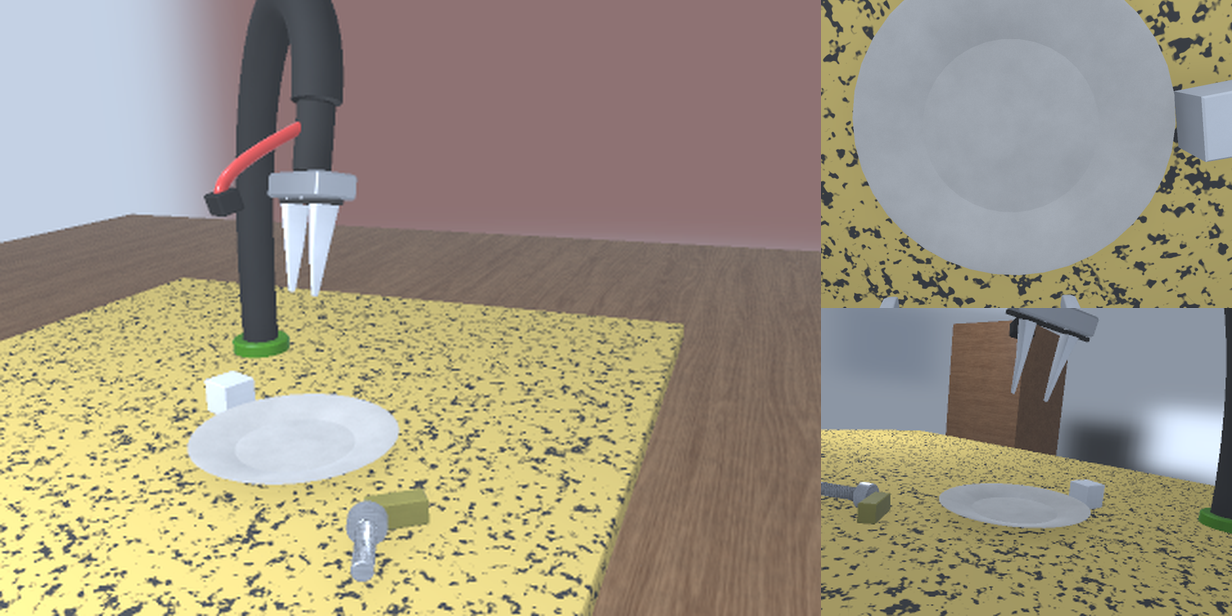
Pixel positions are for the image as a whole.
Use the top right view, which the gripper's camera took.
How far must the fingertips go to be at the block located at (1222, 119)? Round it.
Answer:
20 cm from the fingertips.
